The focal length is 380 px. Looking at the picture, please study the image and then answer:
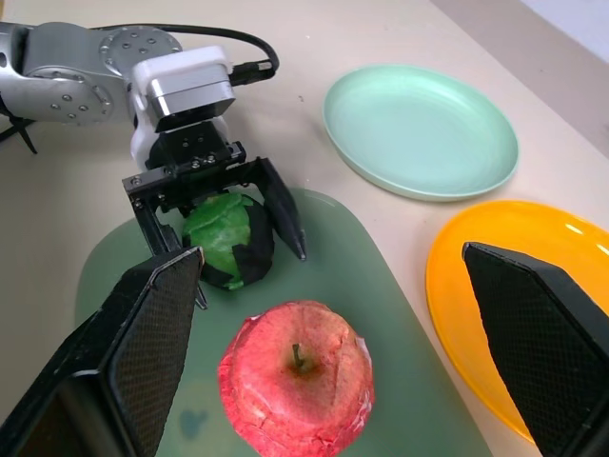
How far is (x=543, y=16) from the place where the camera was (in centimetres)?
56.6

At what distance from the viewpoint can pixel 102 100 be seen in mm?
235

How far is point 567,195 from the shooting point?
34.6 centimetres

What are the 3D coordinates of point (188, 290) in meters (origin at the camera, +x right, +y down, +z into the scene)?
(-0.026, 0.015, 0.090)

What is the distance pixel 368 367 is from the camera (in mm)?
192

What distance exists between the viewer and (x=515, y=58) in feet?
1.63

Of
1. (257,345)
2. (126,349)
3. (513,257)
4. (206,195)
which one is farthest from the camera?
(206,195)

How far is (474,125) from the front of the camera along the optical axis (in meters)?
0.40

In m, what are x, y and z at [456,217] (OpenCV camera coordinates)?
(0.129, -0.009, 0.308)

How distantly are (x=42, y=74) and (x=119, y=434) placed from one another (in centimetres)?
23.7

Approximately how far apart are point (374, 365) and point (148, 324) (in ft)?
0.65

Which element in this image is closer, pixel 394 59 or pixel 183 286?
pixel 183 286

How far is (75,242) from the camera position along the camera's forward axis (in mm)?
263

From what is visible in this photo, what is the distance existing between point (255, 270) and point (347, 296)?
0.07 metres

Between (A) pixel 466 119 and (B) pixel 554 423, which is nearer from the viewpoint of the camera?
(B) pixel 554 423

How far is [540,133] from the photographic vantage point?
40.1 centimetres

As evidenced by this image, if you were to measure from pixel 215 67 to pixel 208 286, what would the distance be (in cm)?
13.6

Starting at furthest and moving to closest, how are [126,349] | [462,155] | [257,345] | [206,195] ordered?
[462,155] > [206,195] > [257,345] > [126,349]

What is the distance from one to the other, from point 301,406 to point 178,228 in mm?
160

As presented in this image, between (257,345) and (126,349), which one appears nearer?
(126,349)

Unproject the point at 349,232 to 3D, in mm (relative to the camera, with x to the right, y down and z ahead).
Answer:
(40, 4, 297)

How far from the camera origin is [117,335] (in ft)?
0.20

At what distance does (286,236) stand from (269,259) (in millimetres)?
18
